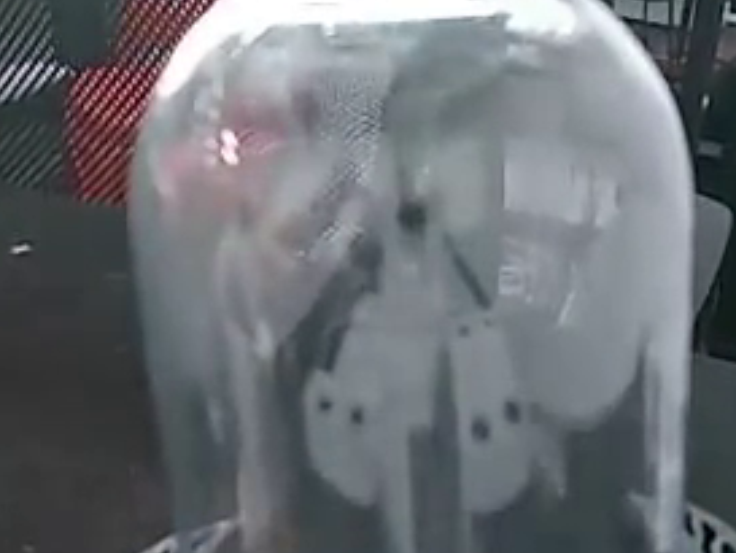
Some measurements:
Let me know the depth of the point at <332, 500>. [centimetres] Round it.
Somewhere near 10 cm.
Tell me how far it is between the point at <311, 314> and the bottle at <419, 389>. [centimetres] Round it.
~1 cm
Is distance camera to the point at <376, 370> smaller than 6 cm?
No.
